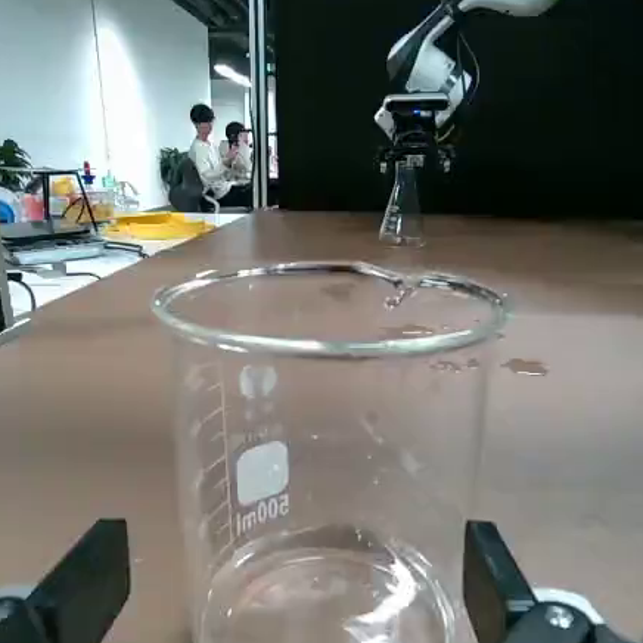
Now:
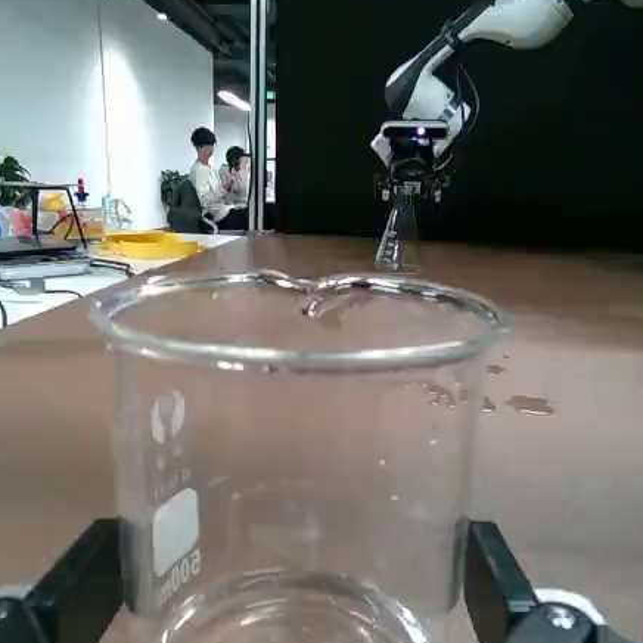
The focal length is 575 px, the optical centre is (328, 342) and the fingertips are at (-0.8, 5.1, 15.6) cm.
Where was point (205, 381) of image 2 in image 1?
[251, 367]
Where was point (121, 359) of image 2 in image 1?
[176, 348]
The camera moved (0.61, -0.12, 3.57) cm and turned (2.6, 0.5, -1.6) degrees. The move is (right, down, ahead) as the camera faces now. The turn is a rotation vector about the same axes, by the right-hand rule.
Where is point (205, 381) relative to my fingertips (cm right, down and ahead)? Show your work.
Same point in image 1: (251, 367)
Lens distortion: small
Corrected for the turn = (251, 367) rotated by (-2.6, -0.5, 1.6) degrees = (245, 391)
Shift in x = 245 − 205 = 40 px
Pixels from centre = 245 − 328 = -83 px
Depth = (focal length × move right − pixels from centre × move ahead) ÷ shift = (575 × 0.61 − (-83) × 3.57) ÷ 40 = (350.75 − (-296.31)) ÷ 40 = 647.06 ÷ 40 = 16.2 cm
Right of the camera = (x − centre x) × depth ÷ focal length = (205 − 328) × 16.2 ÷ 575 = -3.5 cm
Down from the camera = (y − centre y) × depth ÷ focal length = (381 − 342) × 16.2 ÷ 575 = 1.1 cm
Offset = (right, down, depth) − fingertips = (-3.5, 1.1, 16.2) − (-0.8, 5.1, 15.6) = (-2.7, -4.0, 0.6) cm
Would the fingertips close on that exact spot? no
